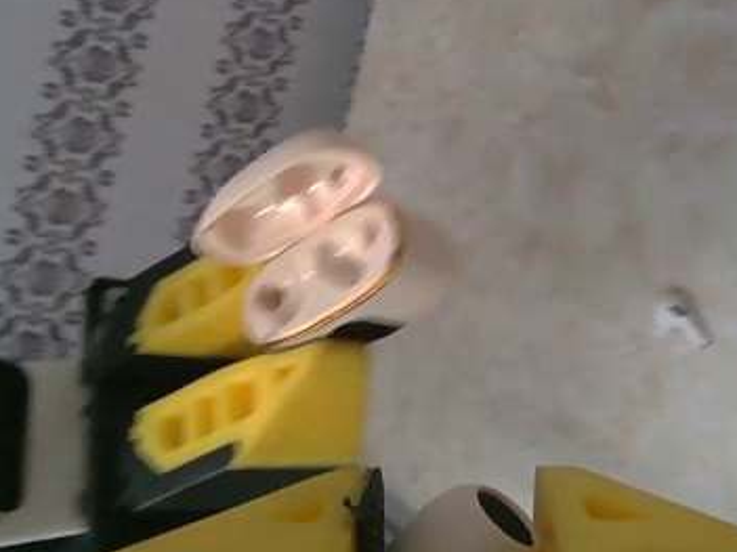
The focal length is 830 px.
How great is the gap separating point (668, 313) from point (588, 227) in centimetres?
8.7

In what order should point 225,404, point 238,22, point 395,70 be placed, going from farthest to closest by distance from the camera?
1. point 238,22
2. point 395,70
3. point 225,404

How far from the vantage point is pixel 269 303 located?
0.21 m

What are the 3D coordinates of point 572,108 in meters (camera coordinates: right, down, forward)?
(0.126, -0.104, 0.497)

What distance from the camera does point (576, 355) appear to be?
0.47 metres

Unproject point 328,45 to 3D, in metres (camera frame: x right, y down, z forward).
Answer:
(-0.039, -0.224, 0.791)

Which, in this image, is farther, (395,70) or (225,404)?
(395,70)

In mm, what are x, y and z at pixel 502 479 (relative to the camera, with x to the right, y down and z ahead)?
(81, 122, 504)

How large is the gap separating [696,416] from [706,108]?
158mm

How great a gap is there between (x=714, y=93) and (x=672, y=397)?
0.16 meters

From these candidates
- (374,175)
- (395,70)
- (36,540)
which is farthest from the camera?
(395,70)

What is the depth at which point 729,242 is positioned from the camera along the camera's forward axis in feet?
1.28

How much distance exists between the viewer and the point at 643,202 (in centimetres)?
44.1

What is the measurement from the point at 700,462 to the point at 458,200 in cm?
25.8

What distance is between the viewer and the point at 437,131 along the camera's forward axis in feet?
2.02

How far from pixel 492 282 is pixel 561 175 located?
87 mm

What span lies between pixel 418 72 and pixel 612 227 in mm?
256

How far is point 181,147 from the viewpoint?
0.74 metres

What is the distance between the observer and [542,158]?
514 millimetres

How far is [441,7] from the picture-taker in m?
0.64

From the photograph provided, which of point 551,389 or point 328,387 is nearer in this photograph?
point 328,387

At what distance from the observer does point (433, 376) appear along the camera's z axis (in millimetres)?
577
